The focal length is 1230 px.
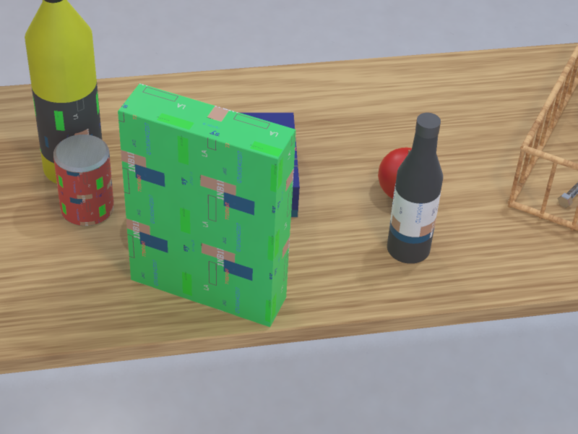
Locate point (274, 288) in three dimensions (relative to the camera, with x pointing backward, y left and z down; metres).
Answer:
(-1.538, 0.019, 0.089)

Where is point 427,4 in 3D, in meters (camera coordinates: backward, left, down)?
(-3.644, -0.410, -0.629)

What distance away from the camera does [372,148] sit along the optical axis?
1.830 m

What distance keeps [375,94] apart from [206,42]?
1.628 meters

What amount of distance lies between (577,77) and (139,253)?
792mm

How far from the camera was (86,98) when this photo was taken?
5.421ft

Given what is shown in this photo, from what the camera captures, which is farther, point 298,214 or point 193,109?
point 298,214

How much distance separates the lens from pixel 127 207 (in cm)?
153.0

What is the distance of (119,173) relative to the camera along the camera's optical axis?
5.812ft

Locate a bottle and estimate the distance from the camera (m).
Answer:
(417, 195), 1.578 m

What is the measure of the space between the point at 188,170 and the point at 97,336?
27.0 centimetres

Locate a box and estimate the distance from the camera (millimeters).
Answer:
(207, 202), 1465 millimeters

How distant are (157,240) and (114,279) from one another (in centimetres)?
11.6

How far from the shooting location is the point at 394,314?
1.606 metres

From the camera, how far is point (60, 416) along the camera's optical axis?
2.568m

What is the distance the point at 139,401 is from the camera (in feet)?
8.540

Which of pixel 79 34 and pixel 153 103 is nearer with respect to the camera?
pixel 153 103

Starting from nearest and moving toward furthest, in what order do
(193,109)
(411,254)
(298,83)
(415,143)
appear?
(193,109), (415,143), (411,254), (298,83)

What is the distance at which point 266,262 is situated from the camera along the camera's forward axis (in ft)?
4.911
